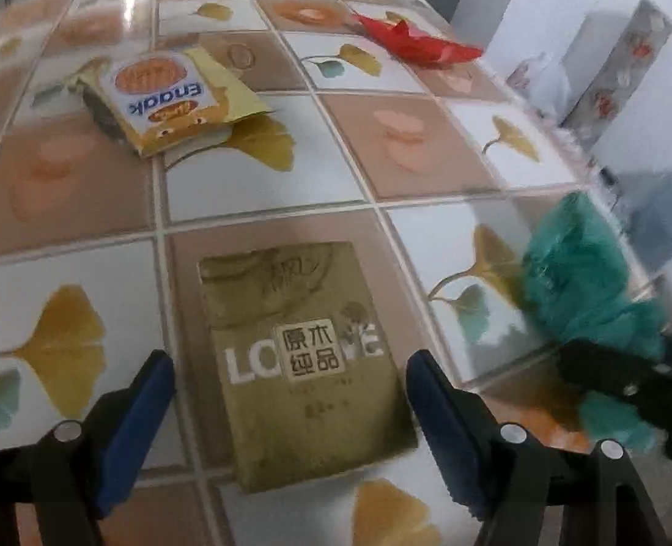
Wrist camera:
- Which is closest to the camera between the yellow snack wrapper at <169, 98> and the surface at <110, 350>?
1. the surface at <110, 350>
2. the yellow snack wrapper at <169, 98>
- 1. the surface at <110, 350>
- Which sits further from the lens, the tabletop at <59, 200> or the gold tissue pack at <304, 352>?
1. the gold tissue pack
2. the tabletop
- 2. the tabletop
- What is the distance between the camera and the surface at <136, 107>?
1. 0.167 m
2. 0.252 m
- 1. 0.167 m
- If I'm looking through this camera, how far away is the surface at <368, 230>?
1. 0.273 m
2. 0.179 m
3. 0.117 m
- 2. 0.179 m
- What's the range from the camera to the surface at <531, 149>?
1. 0.578 m
2. 0.268 m
- 2. 0.268 m
- Please identify which of the surface at <118, 172> and the surface at <73, 381> is nearest the camera.
1. the surface at <118, 172>
2. the surface at <73, 381>
- 2. the surface at <73, 381>
- Calculate the distance from the gold tissue pack at <304, 352> to the yellow snack wrapper at <169, 98>.
1. 0.111 m
2. 0.159 m
3. 0.227 m
- 2. 0.159 m
- If I'm looking through this camera, how far away is the surface at <46, 87>?
1. 0.289 m
2. 0.466 m
3. 0.179 m
- 3. 0.179 m
